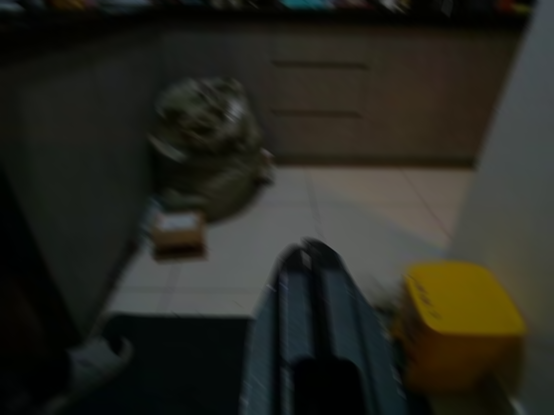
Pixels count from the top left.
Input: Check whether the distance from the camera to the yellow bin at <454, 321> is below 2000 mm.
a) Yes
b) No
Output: a
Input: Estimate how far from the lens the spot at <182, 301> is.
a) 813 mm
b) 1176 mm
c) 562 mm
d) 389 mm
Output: b
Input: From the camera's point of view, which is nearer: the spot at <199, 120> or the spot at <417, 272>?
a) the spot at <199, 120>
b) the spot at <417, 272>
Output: b
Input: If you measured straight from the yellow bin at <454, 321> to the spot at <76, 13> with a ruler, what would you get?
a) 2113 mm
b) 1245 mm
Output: b
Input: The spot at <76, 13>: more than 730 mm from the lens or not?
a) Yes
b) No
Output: a
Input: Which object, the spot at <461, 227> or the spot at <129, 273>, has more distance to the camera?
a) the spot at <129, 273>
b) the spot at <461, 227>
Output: a
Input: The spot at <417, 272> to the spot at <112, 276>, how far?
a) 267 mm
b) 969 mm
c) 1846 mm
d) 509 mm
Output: b
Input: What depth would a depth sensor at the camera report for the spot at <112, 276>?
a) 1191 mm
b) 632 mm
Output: a
